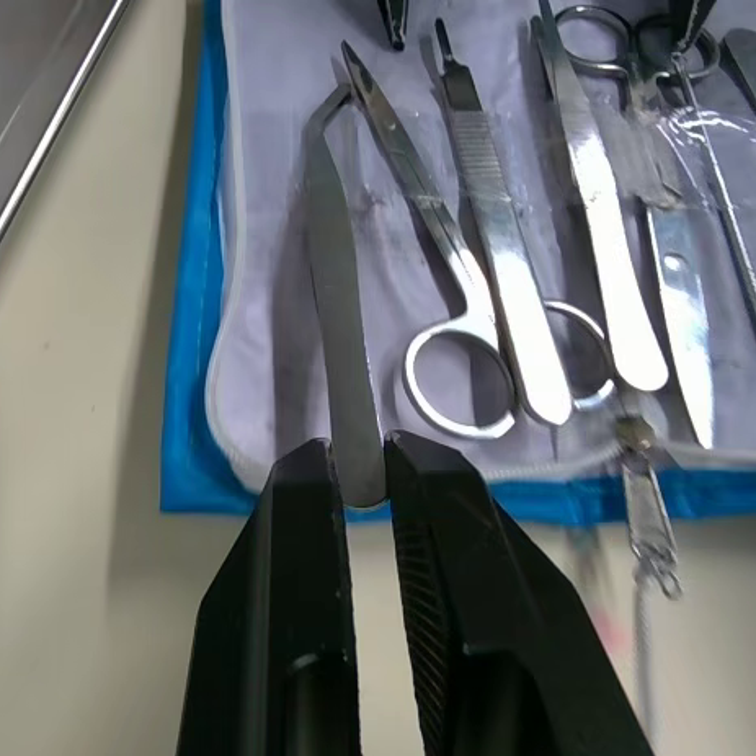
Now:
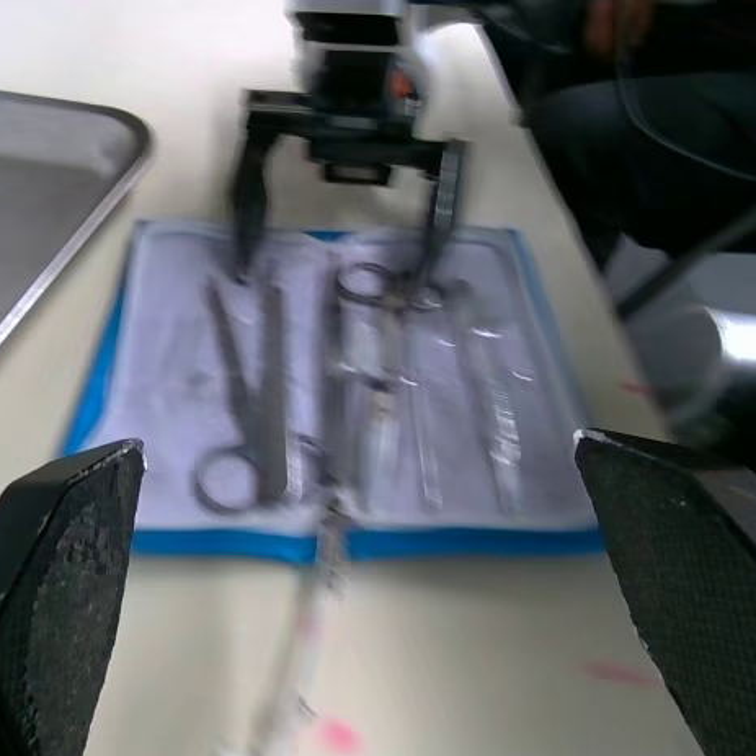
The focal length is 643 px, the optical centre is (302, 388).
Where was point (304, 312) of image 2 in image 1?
[505, 96]
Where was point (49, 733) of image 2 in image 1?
on the gripper
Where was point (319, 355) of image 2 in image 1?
[548, 169]
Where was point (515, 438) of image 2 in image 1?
out of view
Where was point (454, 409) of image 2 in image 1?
out of view
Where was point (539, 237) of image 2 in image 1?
out of view
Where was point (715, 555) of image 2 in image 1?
on the gripper
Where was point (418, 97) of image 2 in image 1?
out of view
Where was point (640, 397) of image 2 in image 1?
out of view
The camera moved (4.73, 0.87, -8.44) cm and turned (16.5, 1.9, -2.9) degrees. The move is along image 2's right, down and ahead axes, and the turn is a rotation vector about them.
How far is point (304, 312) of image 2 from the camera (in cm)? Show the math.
In image 1: (505, 96)
Lens distortion: small
Corrected for the turn = (505, 96) rotated by (-16.5, -1.9, 2.9) degrees = (476, 309)
Shift in x = 476 − 304 = 172 px
Pixels from centre = 476 − 302 = 174 px
Depth = (focal length × move right − pixels from centre × move ahead) / shift = (643 × 4.73 − 174 × (-8.44)) / 172 = (3041.39 − (-1468.56)) / 172 = 4509.95 / 172 = 26.2 cm
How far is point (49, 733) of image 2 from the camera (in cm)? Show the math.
In image 1: it moves with the camera, so can't triangulate
Estimated depth ≈ 6.4 cm
